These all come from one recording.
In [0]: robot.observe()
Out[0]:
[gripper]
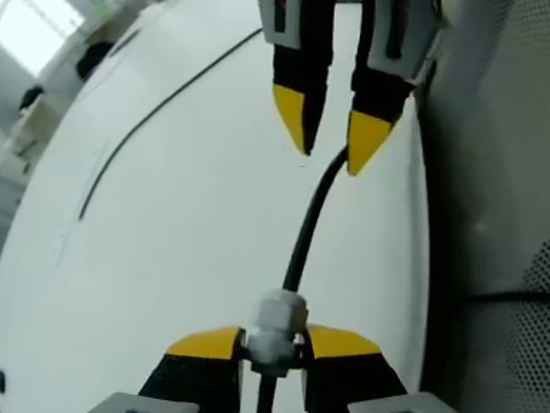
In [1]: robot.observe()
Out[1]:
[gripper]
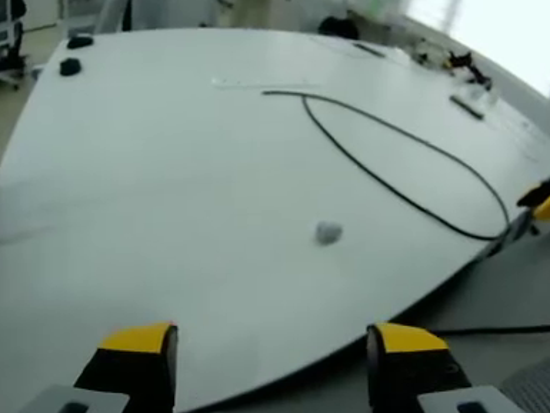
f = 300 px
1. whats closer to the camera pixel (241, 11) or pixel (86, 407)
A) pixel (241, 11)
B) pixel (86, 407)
B)
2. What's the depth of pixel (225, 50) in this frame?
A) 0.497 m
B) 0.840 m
B)
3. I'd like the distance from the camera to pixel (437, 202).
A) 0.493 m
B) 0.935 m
A)
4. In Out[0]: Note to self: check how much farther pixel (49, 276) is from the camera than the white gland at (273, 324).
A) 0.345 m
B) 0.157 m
A)
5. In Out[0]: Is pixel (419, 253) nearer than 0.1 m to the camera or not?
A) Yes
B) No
B)
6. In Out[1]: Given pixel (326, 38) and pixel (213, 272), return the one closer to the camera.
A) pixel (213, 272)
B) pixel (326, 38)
A)
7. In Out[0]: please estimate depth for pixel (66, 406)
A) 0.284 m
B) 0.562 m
A)
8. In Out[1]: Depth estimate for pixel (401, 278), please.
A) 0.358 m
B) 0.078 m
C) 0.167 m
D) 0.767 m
A)
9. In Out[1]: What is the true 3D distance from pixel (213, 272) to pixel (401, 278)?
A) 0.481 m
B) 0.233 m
B)
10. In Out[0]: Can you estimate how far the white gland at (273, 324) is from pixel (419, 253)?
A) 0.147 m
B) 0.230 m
A)
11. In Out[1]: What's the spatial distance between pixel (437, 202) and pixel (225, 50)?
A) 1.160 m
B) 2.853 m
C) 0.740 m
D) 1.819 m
C)
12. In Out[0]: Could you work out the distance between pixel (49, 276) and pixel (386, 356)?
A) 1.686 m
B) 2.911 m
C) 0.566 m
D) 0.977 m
C)
